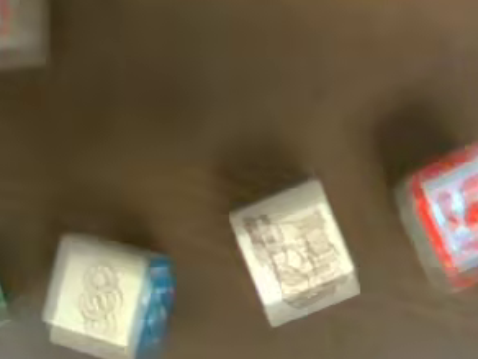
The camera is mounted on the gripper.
[INFO] grip width for the block at pixel (x=285, y=228): 0.03 m
[INFO] the block at pixel (x=285, y=228) depth estimate: 0.16 m
[INFO] the red-faced cube at pixel (x=470, y=217) depth value: 0.15 m
